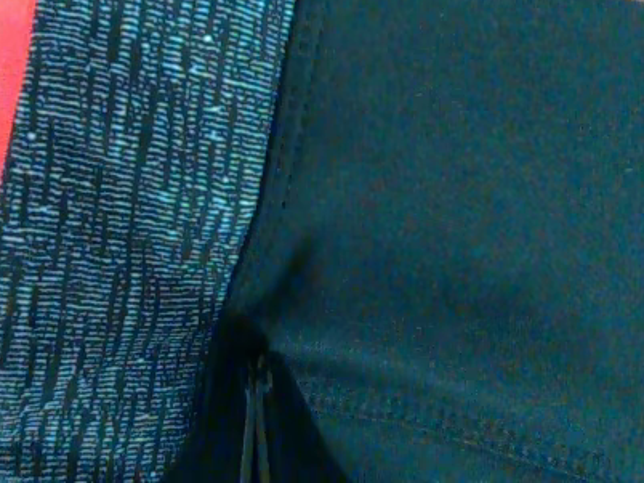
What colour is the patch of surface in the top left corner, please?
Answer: Bright pinkish red.
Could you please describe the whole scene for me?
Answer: The photo is a close-up of dark blue-green fabric, with a ribbed, textured band running down the left side and a smoother section with stitched seams on the right. A dark, pointed gripper reaches in from the bottom edge, close to where the band meets the smooth cloth. A small patch of bright pinkish red shows in the top left corner.
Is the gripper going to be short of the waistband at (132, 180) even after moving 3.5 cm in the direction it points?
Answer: No
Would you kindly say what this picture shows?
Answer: It shows a close-up of a dark piece of fabric, seemingly a garment with a ribbed elastic band, with the tip of a gripper at the bottom edge.
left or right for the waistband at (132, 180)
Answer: I'm going with left.
